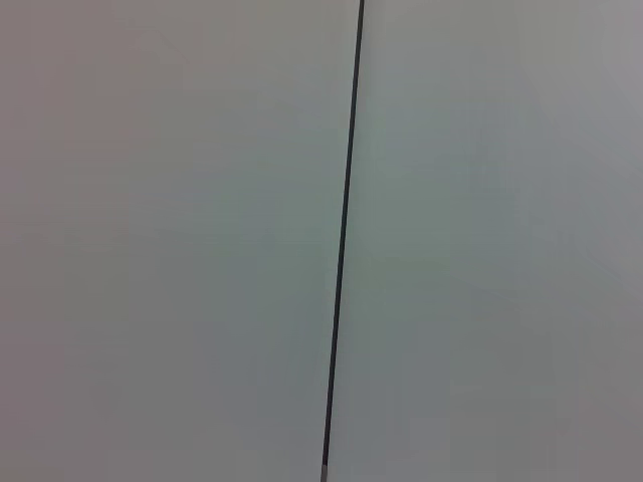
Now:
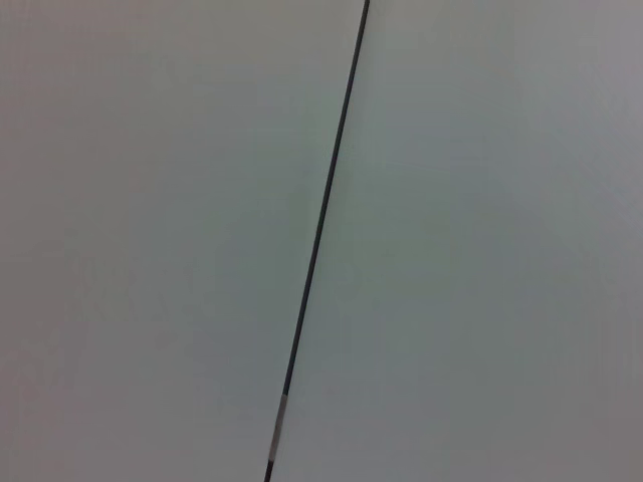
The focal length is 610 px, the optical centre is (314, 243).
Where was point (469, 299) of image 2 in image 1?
[485, 354]
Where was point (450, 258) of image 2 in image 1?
[462, 318]
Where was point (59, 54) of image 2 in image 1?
[96, 188]
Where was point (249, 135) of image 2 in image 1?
[266, 231]
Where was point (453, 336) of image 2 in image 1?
[476, 390]
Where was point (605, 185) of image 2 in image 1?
[594, 233]
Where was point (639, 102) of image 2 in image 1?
[614, 154]
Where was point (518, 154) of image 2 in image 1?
[510, 215]
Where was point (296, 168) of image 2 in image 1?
[311, 254]
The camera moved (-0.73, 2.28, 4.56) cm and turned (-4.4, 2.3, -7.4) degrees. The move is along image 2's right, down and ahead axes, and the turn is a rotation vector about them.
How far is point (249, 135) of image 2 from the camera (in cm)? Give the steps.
Match in image 1: (266, 231)
Lens distortion: small
Without the rotation = (266, 231) rotated by (4.4, -2.3, 7.4) degrees = (246, 176)
Disparity in y = 176 - 135 = 41 px
Pixels from centre = 176 - 243 = -67 px
Depth = (focal length * move down - pixels from centre * move ahead) / disparity = (610 * 2.28 - (-67) * 4.56) / 41 = (1390.8 - (-305.52)) / 41 = 1696.32 / 41 = 41.4 cm
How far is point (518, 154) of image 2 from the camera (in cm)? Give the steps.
Match in image 1: (510, 215)
Lens distortion: small
Without the rotation = (510, 215) rotated by (4.4, -2.3, 7.4) degrees = (489, 192)
Disparity in y = 192 - 154 = 38 px
Pixels from centre = 192 - 243 = -51 px
Depth = (focal length * move down - pixels from centre * move ahead) / disparity = (610 * 2.28 - (-51) * 4.56) / 38 = (1390.8 - (-232.56)) / 38 = 1623.36 / 38 = 42.7 cm
